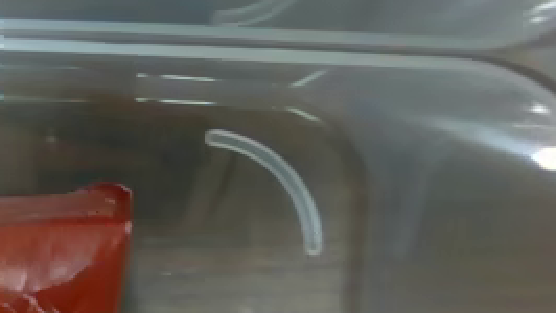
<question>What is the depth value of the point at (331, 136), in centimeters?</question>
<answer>Around 13.6 cm.</answer>
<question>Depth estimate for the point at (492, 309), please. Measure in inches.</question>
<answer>Around 5.7 in.</answer>
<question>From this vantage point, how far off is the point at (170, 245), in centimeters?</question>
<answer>Around 13.0 cm.</answer>
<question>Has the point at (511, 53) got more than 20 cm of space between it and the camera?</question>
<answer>No.</answer>
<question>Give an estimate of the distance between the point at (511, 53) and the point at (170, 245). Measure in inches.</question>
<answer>Around 2.9 in.</answer>
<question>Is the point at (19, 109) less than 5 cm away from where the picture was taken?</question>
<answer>No.</answer>
